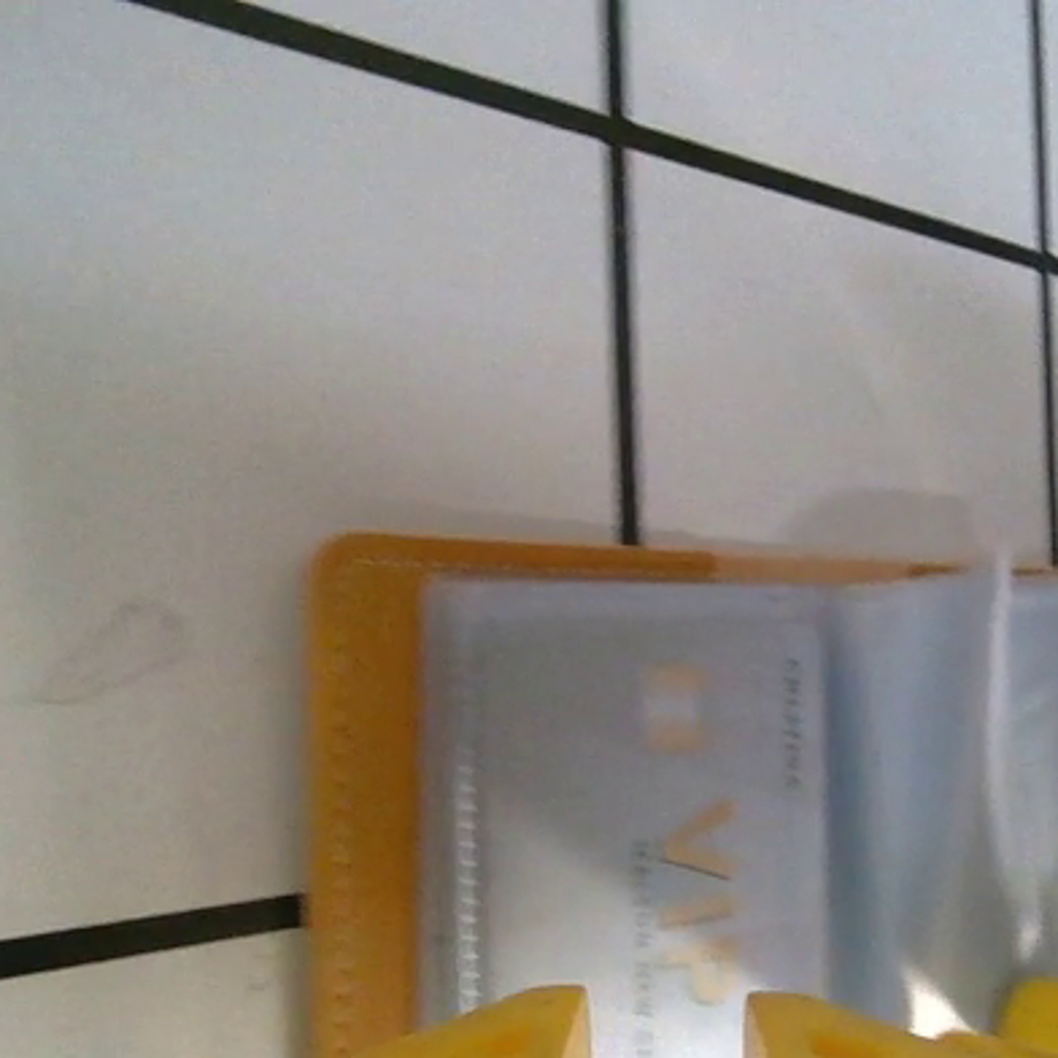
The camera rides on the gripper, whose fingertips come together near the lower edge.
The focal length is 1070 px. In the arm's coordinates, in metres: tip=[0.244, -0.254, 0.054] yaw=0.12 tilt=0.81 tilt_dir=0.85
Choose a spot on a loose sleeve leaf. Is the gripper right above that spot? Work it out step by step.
Loose sleeve leaf: at (991, 730)
Where the gripper would land: (468, 962)
Error right in the image ≈ 0.095 m
Error up in the image ≈ 0.026 m
Image right, in the arm's axes = (cos(yaw), sin(yaw)) = (cos(0.12), sin(0.12)) = (0.993, 0.120)
Image up, in the arm's axes = (-sin(yaw), cos(yaw)) = (-0.120, 0.993)
Move = error right × image right + error up × image up = 0.095 × (0.993, 0.120) + 0.026 × (-0.120, 0.993) = (0.091, 0.037) m
New position = tip + move = (0.244, -0.254) + (0.091, 0.037) = (0.335, -0.217) m
Distance to move = √(0.091² + 0.037²) = 0.098 m
Lined up (within 0.02 m)? 0.098 ≥ 0.02, so no
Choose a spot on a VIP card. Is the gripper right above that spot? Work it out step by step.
VIP card: at (627, 808)
Where the gripper would land: (468, 962)
Error right in the image ≈ 0.022 m
Error up in the image ≈ 0.016 m
Image right, in the arm's axes = (cos(yaw), sin(yaw)) = (cos(0.12), sin(0.12)) = (0.993, 0.120)
Image up, in the arm's axes = (-sin(yaw), cos(yaw)) = (-0.120, 0.993)
Move = error right × image right + error up × image up = 0.022 × (0.993, 0.120) + 0.016 × (-0.120, 0.993) = (0.020, 0.019) m
New position = tip + move = (0.244, -0.254) + (0.020, 0.019) = (0.264, -0.235) m
Distance to move = √(0.020² + 0.019²) = 0.028 m
Lined up (within 0.02 m)? 0.028 ≥ 0.02, so no
